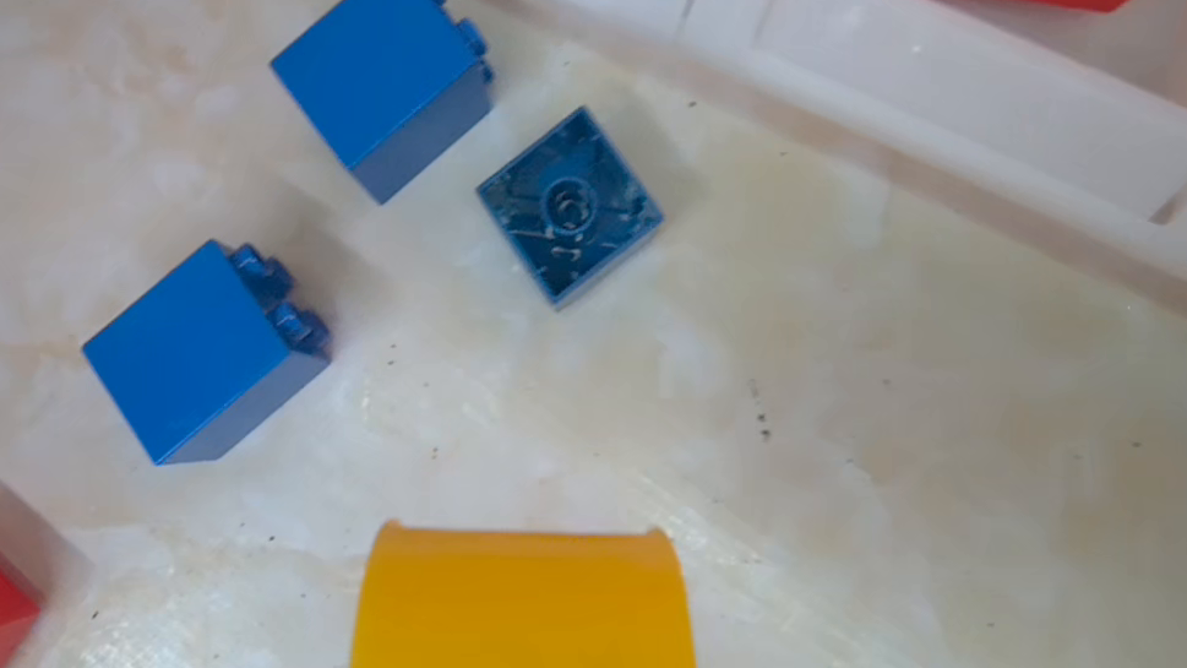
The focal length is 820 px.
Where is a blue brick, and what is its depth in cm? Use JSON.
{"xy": [390, 76], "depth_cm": 19.0}
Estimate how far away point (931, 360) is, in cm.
20.5
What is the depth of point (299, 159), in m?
0.223
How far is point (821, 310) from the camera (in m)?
0.208
